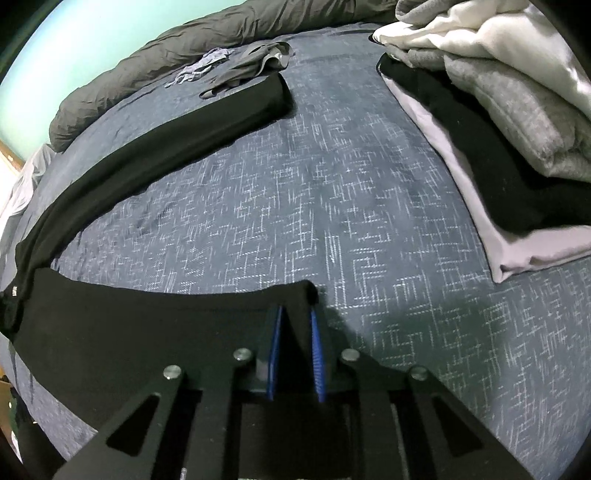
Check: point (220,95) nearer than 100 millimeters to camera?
No
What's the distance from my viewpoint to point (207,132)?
Approximately 245 millimeters
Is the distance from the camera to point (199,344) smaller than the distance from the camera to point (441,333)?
No
